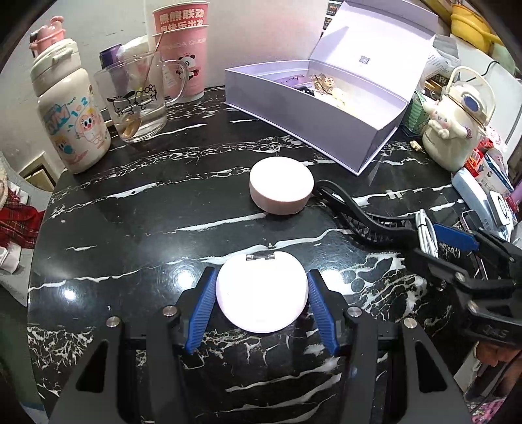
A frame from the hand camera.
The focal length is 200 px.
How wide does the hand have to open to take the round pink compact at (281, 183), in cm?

About 4.8 cm

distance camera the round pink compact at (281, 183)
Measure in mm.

About 147 mm

